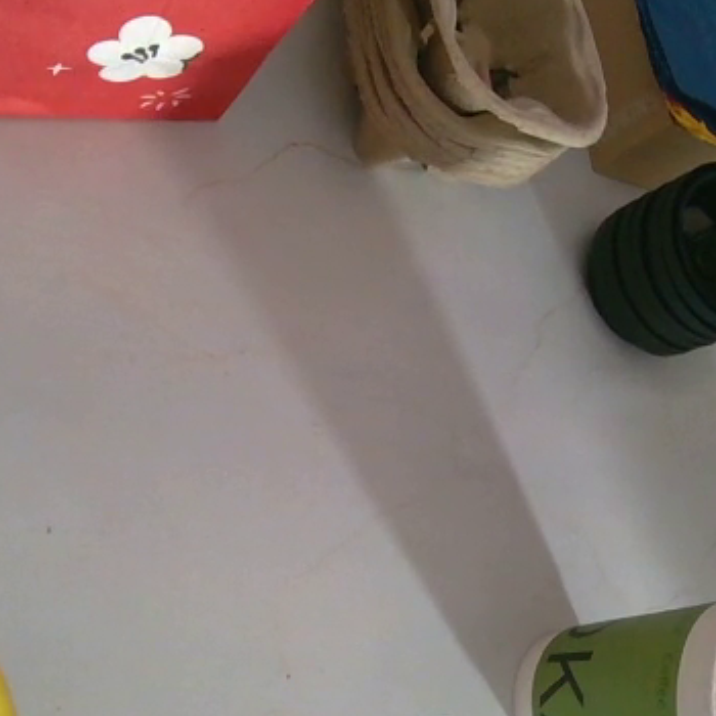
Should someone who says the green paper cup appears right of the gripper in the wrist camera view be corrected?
no
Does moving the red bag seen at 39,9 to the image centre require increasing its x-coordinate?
yes
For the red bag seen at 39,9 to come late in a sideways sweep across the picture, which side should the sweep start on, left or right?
right
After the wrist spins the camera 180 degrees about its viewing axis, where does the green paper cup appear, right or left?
left
